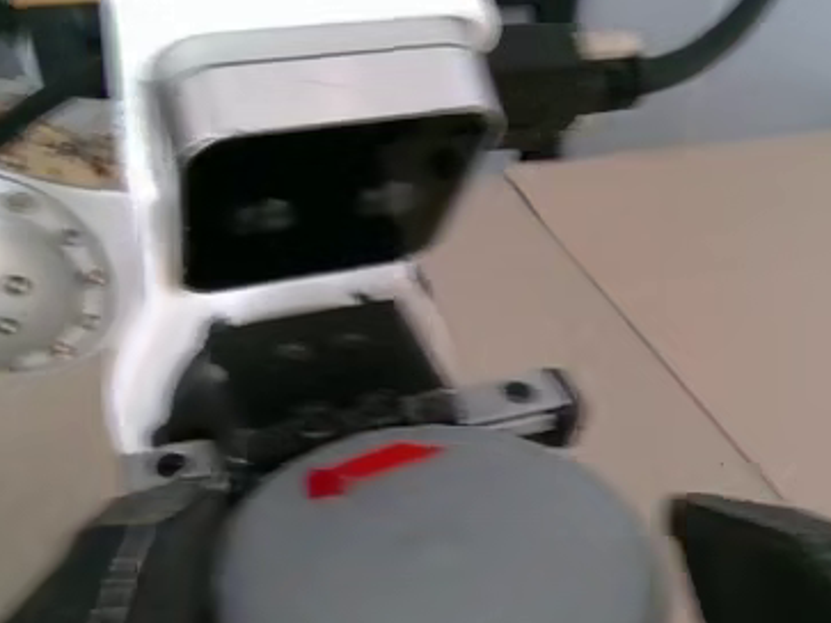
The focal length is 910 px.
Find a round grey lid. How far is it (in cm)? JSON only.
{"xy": [431, 610], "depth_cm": 8.9}
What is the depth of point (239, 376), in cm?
14.2
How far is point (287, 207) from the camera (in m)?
0.119
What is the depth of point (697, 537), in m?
0.091
